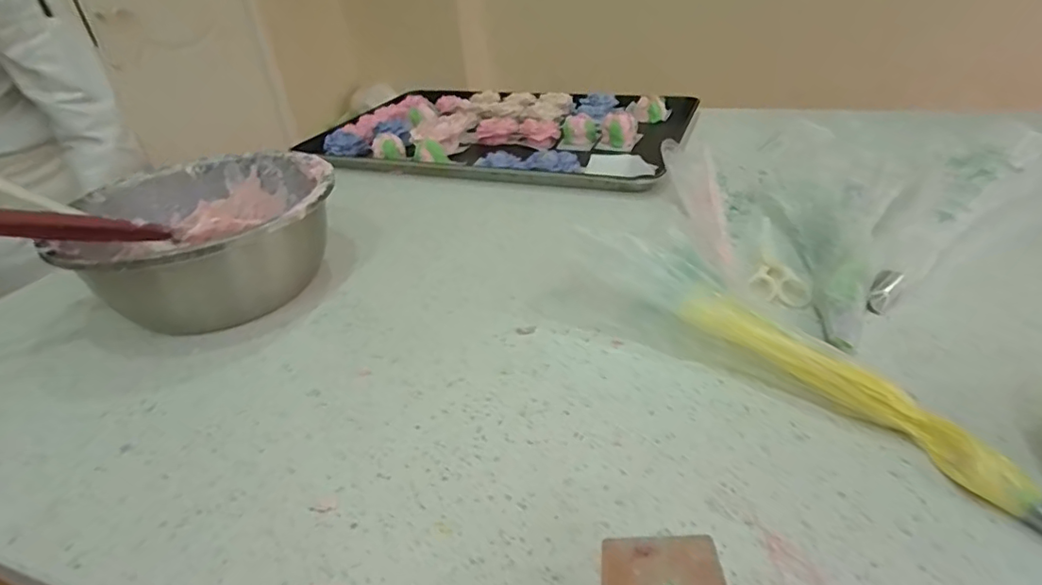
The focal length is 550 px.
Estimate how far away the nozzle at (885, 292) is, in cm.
46.5
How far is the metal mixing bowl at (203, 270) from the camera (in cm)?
55.3
